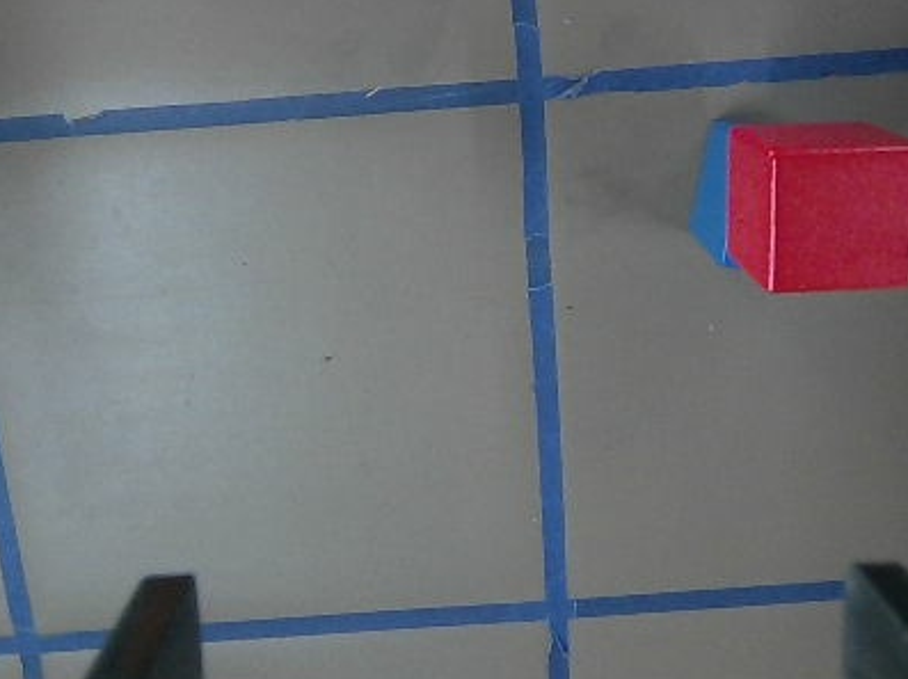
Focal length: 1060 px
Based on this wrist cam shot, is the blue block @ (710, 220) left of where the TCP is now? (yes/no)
no
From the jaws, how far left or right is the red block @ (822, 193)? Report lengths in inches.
right 4.4 inches
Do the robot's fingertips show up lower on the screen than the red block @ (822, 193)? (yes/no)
yes
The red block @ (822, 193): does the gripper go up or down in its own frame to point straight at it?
up
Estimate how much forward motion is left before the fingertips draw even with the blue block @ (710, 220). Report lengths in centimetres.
26.2 centimetres
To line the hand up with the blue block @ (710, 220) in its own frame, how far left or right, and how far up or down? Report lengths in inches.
right 3.7 inches / up 1.0 inches
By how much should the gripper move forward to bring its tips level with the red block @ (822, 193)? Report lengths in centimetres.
18.9 centimetres
